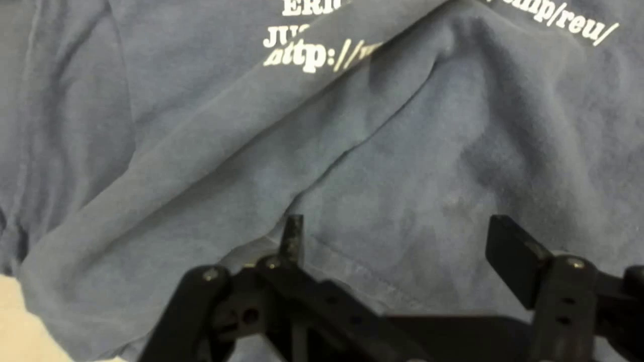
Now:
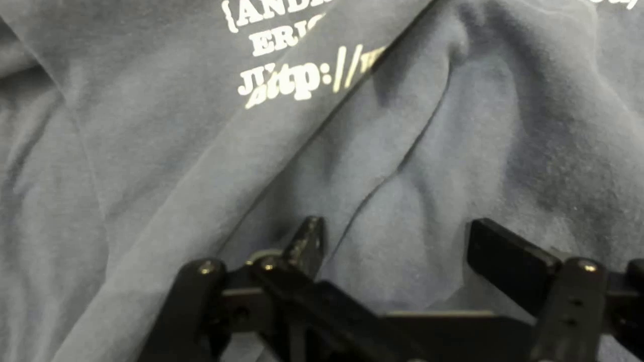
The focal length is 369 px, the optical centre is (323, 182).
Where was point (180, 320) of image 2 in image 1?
on the gripper
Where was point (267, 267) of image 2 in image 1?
on the gripper
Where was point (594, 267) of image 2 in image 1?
on the gripper
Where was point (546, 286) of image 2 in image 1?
on the gripper
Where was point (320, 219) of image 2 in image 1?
moved
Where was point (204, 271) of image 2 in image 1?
on the gripper
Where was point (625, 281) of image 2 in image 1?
on the gripper
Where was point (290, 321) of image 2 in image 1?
on the gripper
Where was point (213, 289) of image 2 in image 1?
on the gripper
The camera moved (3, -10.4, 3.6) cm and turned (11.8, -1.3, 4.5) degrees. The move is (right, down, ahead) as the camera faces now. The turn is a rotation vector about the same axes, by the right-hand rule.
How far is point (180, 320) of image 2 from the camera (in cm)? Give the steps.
Match in image 1: it moves with the camera, so can't triangulate
Depth ~ 9.2 cm
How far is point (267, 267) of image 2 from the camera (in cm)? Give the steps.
Match in image 1: it moves with the camera, so can't triangulate
Depth ~ 11.6 cm
